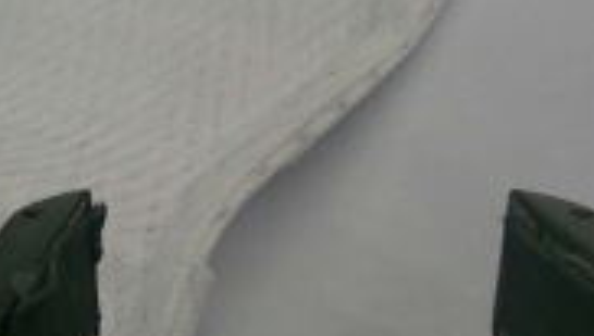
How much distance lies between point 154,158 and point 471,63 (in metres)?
0.079

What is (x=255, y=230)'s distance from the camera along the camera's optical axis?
15.7 centimetres

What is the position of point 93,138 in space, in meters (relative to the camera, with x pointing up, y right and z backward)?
(0.007, -0.050, -0.171)

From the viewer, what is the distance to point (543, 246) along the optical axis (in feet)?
0.300

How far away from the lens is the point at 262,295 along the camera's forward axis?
14.9cm

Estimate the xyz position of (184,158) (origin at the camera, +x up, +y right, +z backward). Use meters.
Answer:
(0.002, -0.027, -0.166)

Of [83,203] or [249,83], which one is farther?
[249,83]

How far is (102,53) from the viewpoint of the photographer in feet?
0.609

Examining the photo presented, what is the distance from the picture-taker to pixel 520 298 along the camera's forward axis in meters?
0.096

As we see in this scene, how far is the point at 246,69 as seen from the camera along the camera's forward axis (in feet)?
0.588

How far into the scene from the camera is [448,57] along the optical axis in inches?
6.99

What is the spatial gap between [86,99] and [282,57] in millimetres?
51

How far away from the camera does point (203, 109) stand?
0.174m

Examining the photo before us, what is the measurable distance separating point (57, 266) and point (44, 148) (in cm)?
9.7

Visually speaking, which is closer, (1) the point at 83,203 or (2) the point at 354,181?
(1) the point at 83,203

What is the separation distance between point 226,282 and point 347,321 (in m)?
0.027

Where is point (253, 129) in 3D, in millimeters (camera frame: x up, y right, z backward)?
(9, -11, -169)

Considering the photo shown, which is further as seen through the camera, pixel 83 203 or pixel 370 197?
pixel 370 197

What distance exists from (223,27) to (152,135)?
37 mm

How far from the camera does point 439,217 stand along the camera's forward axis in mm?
157

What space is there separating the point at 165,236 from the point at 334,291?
38 millimetres
